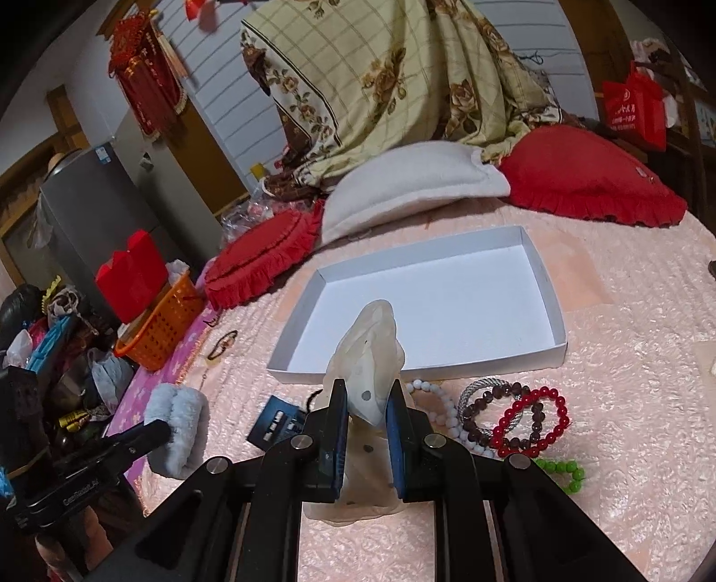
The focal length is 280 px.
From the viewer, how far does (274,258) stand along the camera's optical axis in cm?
51.6

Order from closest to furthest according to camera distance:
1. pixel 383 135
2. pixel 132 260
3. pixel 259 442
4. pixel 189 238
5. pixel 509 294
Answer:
pixel 259 442
pixel 509 294
pixel 132 260
pixel 383 135
pixel 189 238

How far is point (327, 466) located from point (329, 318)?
335 millimetres

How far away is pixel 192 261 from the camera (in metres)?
1.634

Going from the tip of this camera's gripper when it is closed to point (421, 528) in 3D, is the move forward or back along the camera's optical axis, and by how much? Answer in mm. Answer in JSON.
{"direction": "forward", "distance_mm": 36}

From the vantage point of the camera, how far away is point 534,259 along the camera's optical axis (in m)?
0.280

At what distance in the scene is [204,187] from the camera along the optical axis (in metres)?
1.284

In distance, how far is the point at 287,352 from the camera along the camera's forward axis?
371 millimetres

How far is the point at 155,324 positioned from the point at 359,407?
2.260 feet

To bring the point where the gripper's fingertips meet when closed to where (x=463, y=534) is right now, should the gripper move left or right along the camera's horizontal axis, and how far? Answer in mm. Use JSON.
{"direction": "right", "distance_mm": 20}

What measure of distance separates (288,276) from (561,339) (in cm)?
49.3

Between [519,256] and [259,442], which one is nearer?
[259,442]

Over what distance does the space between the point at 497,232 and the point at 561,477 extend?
30.8 cm

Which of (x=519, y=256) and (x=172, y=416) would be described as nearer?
(x=172, y=416)

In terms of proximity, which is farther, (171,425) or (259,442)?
(259,442)

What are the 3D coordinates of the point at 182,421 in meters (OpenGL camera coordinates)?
(-0.135, -0.078, -0.166)

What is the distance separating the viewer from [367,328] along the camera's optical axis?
0.395ft

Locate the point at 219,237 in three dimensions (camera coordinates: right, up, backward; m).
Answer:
(-0.899, 0.516, -1.543)

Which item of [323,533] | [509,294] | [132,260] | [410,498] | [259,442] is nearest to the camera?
[410,498]

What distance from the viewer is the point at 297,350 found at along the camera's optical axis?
38.0 cm

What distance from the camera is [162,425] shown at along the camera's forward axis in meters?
0.153

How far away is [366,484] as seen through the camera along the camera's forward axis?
4.18 inches

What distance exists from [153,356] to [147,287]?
0.179 meters

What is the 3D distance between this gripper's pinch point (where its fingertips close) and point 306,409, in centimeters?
19.6

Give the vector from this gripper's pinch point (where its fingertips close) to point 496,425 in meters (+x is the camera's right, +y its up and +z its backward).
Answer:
(0.113, -0.054, -0.070)

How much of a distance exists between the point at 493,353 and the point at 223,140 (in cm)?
152.2

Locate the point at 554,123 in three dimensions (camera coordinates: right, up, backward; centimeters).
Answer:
(67.0, 67.2, -59.1)
